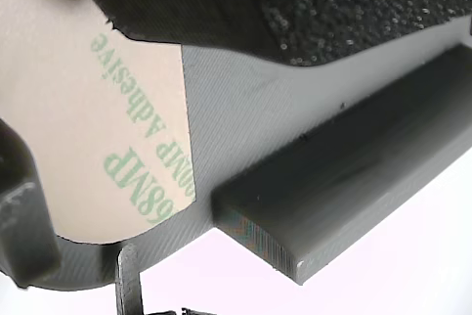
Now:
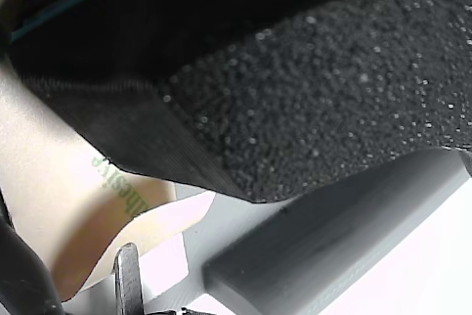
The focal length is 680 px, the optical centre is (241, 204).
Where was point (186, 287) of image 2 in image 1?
[192, 215]
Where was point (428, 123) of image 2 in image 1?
out of view
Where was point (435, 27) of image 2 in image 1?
out of view
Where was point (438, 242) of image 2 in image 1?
[448, 219]
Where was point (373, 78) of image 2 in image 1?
out of view
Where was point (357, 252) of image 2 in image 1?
[386, 183]
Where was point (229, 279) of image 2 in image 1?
[242, 206]
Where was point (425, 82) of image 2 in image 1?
out of view
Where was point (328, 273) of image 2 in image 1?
[355, 203]
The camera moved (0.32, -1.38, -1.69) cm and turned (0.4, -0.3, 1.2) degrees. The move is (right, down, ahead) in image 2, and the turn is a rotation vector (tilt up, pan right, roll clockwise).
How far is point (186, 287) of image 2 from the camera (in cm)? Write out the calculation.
Match in image 1: (192, 215)
Lens distortion: small
Without the rotation = (192, 215) rotated by (-0.4, 0.3, -1.2) degrees = (196, 221)
Shift in y = 221 - 287 = -66 px
Pixels from centre = 221 - 204 = 17 px
Depth = (focal length × move down - pixels from centre × move ahead) / shift = (680 × (-1.38) - 17 × (-1.69)) / (-66) = (-938.4 - (-28.73)) / (-66) = -909.67 / (-66) = 13.8 cm
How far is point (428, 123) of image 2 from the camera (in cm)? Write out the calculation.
Match in image 1: out of view, so can't triangulate
Depth by eye ≈ 7.8 cm
